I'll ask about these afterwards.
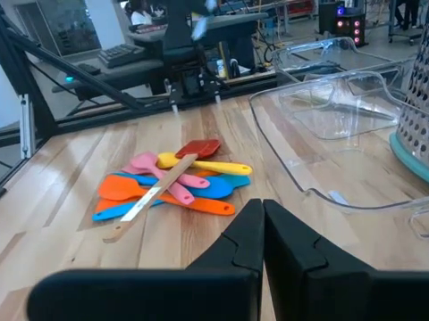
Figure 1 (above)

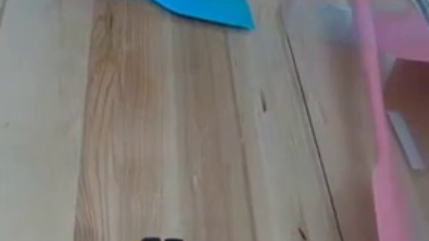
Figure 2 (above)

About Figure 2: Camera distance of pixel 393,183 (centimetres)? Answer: About 27.1cm
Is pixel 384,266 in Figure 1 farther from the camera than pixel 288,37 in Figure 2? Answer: No
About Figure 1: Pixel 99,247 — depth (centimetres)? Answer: About 34.1cm
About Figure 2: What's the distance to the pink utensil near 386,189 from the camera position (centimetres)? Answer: About 26.5cm
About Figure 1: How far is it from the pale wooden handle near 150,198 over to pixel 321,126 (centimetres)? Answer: About 32.1cm
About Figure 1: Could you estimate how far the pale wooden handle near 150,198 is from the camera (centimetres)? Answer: About 33.4cm
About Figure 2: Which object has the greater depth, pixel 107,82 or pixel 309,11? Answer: Pixel 309,11
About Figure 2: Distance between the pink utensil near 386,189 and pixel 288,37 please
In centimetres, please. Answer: About 10.8cm
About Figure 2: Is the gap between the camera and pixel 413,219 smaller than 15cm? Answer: No
